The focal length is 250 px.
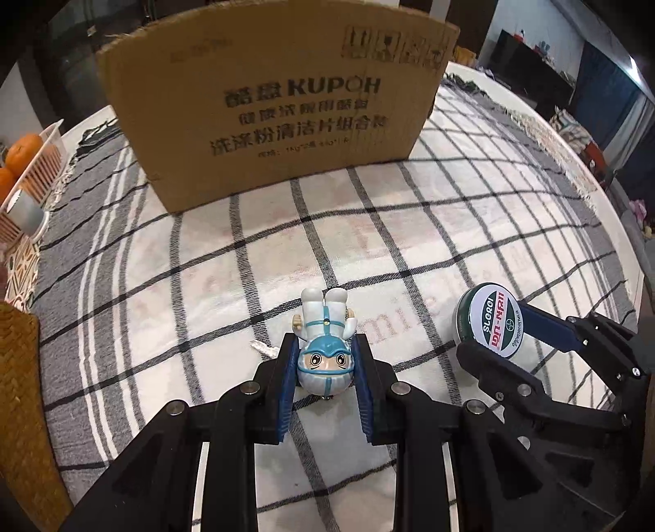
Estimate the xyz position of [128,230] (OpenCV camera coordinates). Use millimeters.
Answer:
(-174, -42, 170)

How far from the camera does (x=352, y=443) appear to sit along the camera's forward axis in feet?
0.41

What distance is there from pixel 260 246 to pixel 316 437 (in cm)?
13.0

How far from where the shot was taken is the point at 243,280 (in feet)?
0.53

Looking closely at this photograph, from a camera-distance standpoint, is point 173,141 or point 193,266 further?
point 193,266

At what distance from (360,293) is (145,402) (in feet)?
0.54

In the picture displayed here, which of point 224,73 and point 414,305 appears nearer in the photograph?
point 224,73

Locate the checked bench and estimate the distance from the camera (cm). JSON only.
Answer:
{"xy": [450, 229], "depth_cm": 19.3}

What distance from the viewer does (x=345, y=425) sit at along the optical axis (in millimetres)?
128

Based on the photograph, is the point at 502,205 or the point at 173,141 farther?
the point at 502,205

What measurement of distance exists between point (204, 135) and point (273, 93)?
0.05 meters

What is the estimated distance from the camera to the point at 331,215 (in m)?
0.19

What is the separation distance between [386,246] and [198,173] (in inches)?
5.81

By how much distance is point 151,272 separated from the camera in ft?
0.52

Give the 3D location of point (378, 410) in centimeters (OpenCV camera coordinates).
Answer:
(1.7, 4.2, 7.1)

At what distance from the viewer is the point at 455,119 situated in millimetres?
289

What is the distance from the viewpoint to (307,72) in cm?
11.2

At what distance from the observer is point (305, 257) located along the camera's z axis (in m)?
0.17
